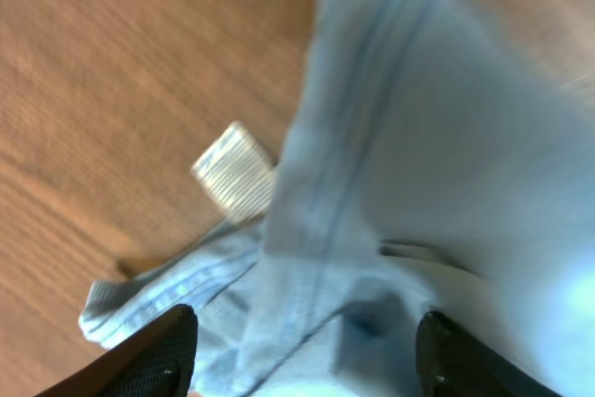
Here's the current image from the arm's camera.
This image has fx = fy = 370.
To center the gripper on the blue cloth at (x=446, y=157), go left or right? Answer: right
How far must I push the gripper forward so the fingertips line up with the blue cloth, in cm? Answer: 3.7
image from the wrist: is it up or down to get on the blue cloth Answer: up
